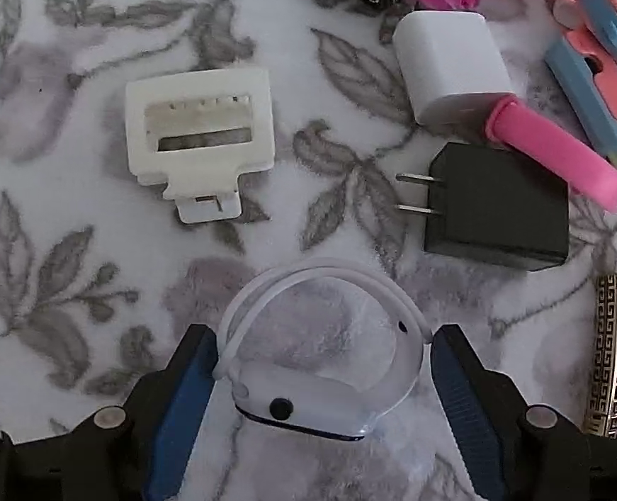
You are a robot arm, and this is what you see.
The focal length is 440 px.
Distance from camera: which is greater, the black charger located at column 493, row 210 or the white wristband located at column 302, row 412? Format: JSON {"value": "black charger"}
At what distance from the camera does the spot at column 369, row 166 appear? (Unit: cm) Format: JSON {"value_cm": 16.8}
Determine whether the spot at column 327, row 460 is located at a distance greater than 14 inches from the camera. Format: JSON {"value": false}
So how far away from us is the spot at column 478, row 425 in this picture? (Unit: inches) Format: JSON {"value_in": 3.2}
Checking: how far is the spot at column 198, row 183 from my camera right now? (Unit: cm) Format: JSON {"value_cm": 13.9}
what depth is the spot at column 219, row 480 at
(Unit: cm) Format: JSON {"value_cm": 14.4}
